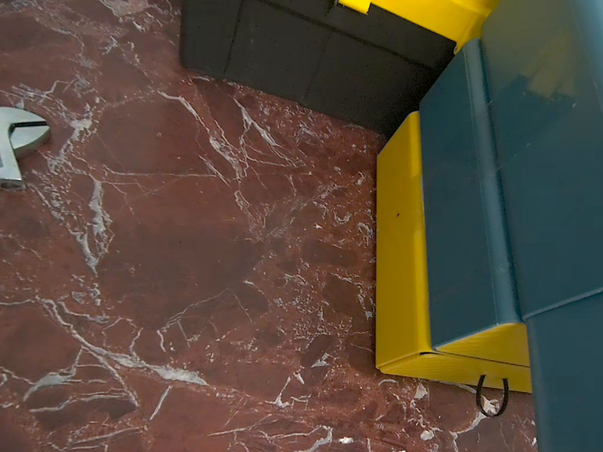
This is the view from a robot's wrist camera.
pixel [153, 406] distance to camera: 25.8 centimeters
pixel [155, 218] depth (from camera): 31.3 centimeters
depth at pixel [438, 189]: 28.3 centimeters
